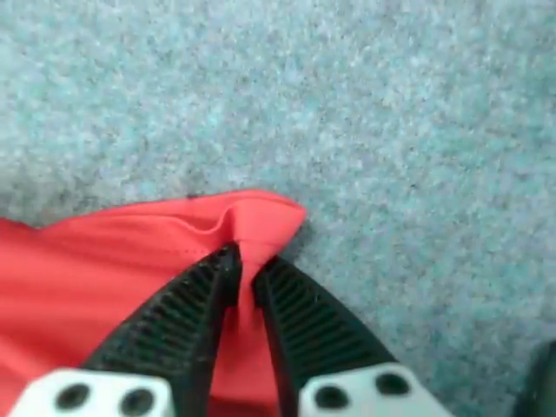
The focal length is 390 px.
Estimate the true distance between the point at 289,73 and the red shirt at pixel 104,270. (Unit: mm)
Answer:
80
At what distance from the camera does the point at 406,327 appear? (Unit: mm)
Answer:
127
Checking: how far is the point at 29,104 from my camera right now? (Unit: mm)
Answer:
116
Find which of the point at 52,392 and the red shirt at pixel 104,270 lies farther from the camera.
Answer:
red shirt at pixel 104,270
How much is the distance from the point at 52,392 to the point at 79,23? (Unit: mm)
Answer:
97
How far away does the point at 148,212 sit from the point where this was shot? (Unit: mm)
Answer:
118
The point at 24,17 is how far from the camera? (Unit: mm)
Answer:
114
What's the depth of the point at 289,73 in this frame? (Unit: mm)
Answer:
118
